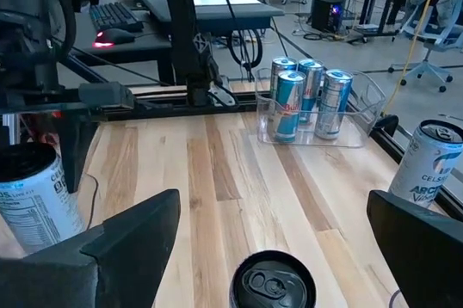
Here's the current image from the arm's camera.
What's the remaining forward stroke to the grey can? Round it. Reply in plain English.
5 cm from the fingertips.
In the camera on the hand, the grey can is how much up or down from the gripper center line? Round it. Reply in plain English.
Offset is 9 cm down.
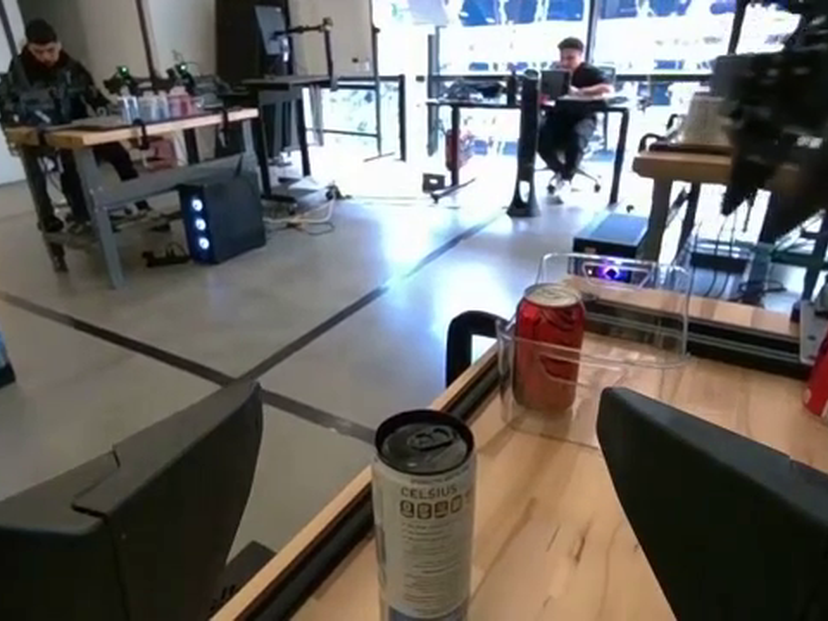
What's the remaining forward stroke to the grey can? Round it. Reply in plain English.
14 cm from the fingertips.
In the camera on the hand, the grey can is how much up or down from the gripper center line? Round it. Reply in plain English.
Offset is 14 cm down.
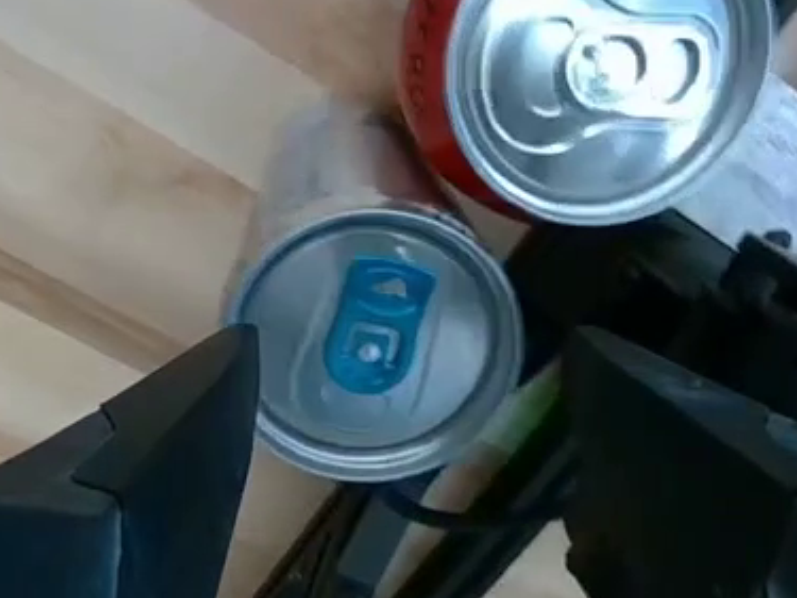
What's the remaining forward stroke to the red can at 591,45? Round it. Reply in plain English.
2 cm from the fingertips.
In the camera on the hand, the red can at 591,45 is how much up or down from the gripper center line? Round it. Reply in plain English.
Offset is 5 cm up.
